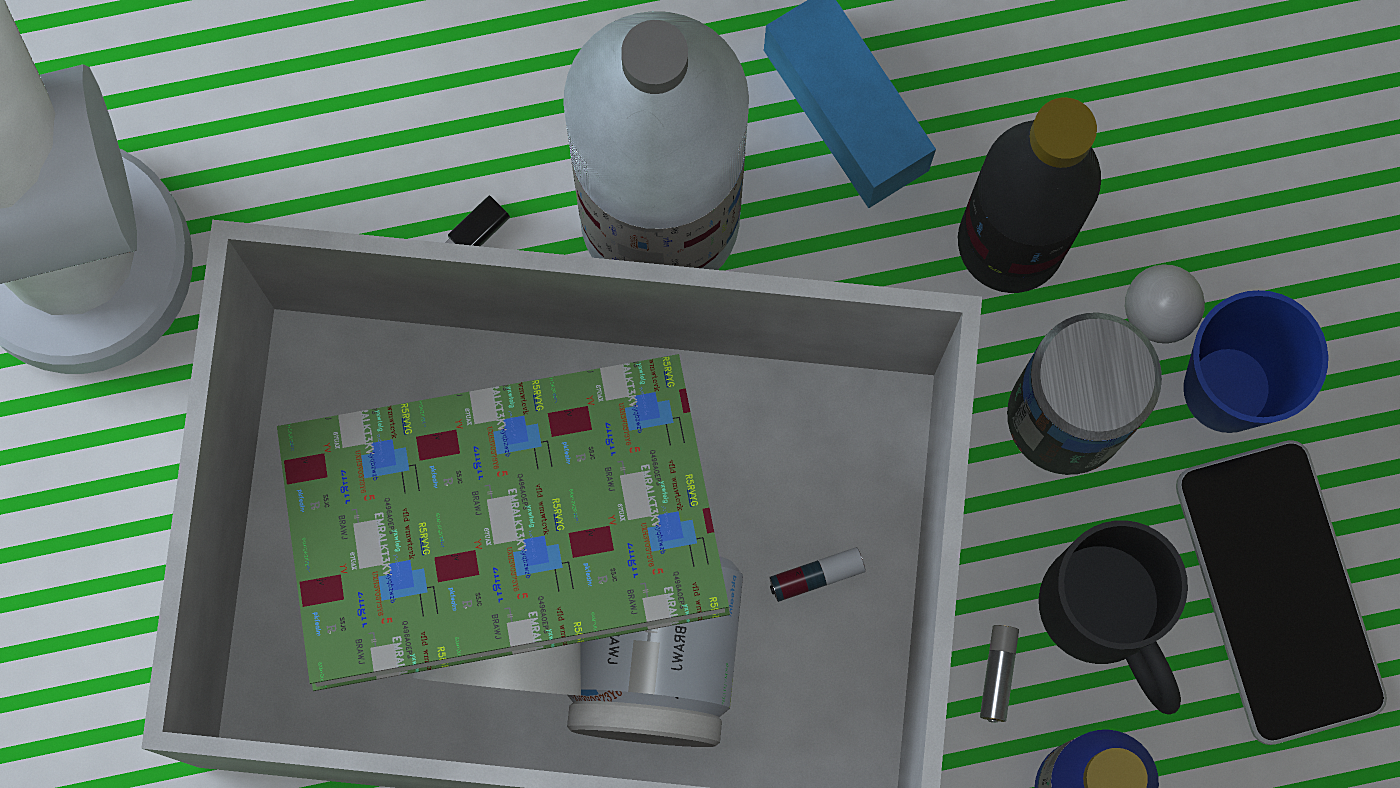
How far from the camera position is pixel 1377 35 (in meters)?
1.650

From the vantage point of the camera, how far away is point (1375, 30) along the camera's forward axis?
1.650 m

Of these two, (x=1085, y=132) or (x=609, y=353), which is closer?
(x=1085, y=132)

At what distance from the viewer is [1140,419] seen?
1488 mm

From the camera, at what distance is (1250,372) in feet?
5.285

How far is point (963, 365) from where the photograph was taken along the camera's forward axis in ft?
4.730

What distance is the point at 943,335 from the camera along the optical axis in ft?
4.937

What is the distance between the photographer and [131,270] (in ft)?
5.203

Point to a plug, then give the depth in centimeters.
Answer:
[479, 224], 161.7 centimeters

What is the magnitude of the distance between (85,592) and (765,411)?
1.245 feet

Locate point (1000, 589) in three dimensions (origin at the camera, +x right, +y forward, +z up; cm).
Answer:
(16.2, 159.3, -10.5)

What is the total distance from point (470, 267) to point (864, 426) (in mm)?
263

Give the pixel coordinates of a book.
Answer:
[499,522]

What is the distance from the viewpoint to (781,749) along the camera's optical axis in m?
1.574

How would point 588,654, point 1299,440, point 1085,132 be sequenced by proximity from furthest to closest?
1. point 1299,440
2. point 588,654
3. point 1085,132

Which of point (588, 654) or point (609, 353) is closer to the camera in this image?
point (588, 654)

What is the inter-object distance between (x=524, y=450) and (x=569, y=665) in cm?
11.0

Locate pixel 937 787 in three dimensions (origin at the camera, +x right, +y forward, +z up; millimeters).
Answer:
(113, 1405, -187)

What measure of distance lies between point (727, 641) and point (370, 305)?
26.5cm
